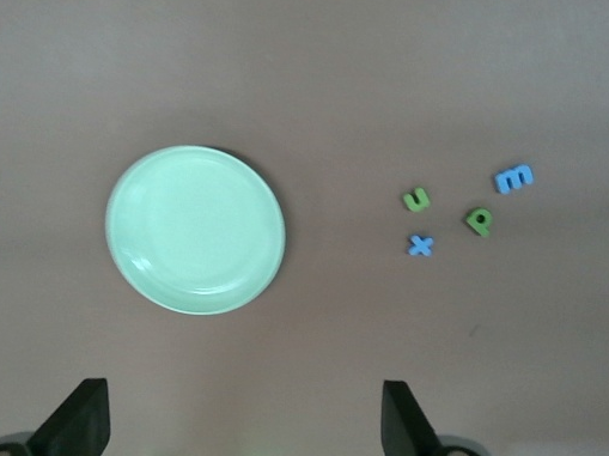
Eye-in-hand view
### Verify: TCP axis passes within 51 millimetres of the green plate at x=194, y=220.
no

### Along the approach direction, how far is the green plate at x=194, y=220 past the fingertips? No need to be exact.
38 centimetres

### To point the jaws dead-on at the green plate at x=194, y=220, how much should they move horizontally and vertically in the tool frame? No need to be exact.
left by 8 centimetres; up by 4 centimetres

